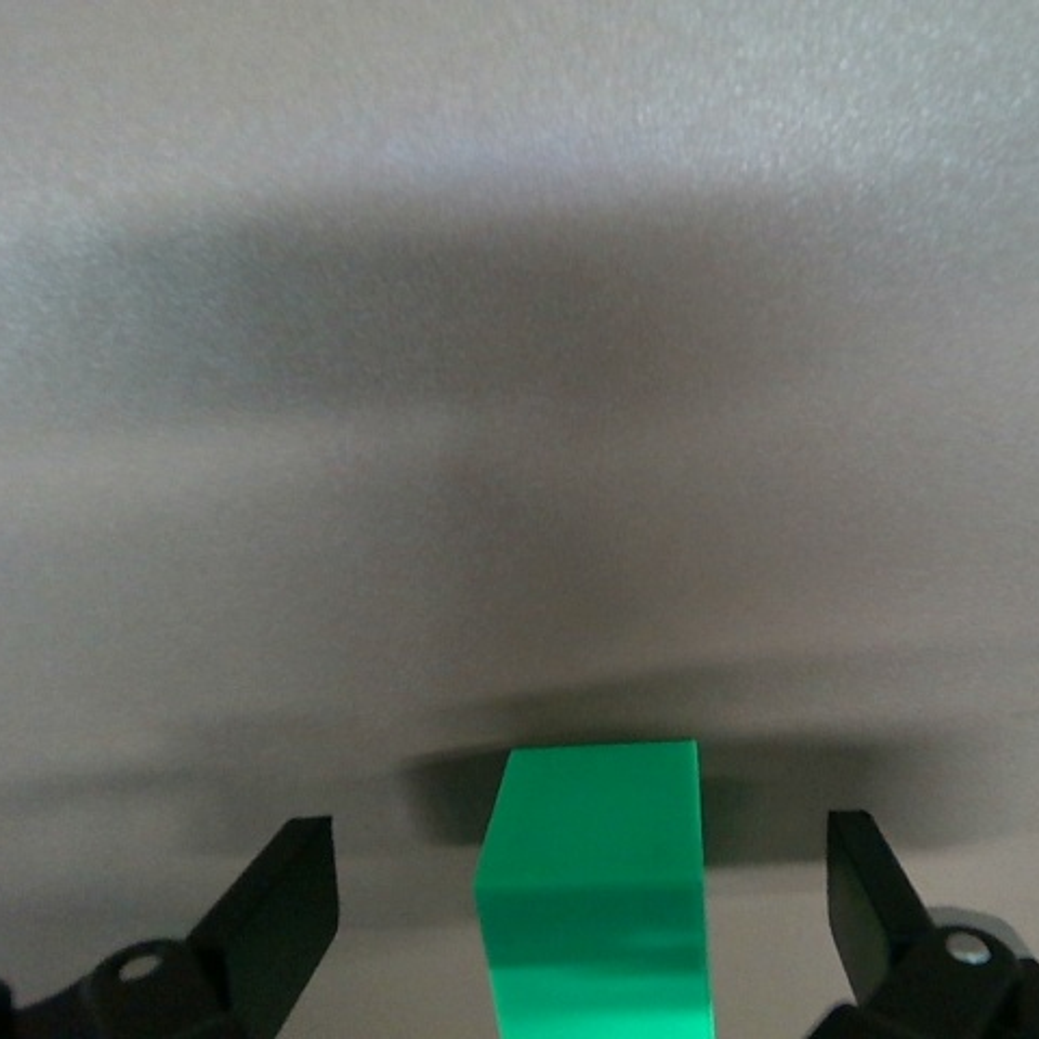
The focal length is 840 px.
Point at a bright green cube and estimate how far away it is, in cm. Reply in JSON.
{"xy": [592, 866], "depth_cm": 12.2}
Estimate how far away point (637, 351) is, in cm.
12.7
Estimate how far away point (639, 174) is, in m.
0.118
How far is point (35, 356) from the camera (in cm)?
13.0
